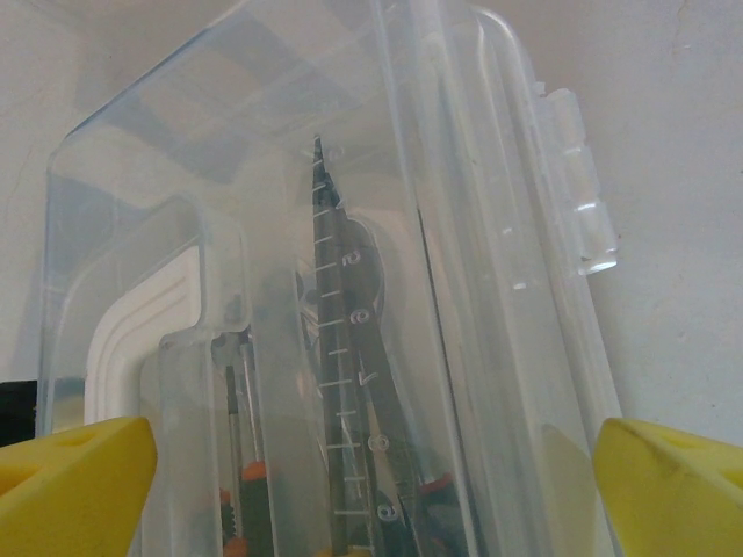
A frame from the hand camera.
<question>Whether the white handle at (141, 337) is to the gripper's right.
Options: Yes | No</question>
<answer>No</answer>
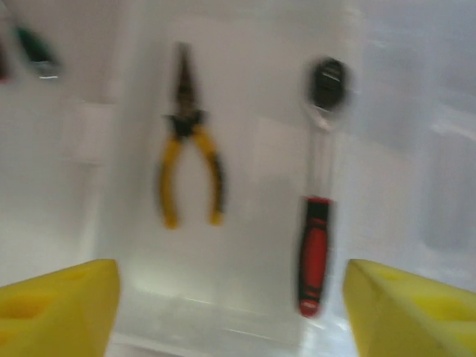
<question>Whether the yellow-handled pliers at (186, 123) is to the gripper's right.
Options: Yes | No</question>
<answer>No</answer>
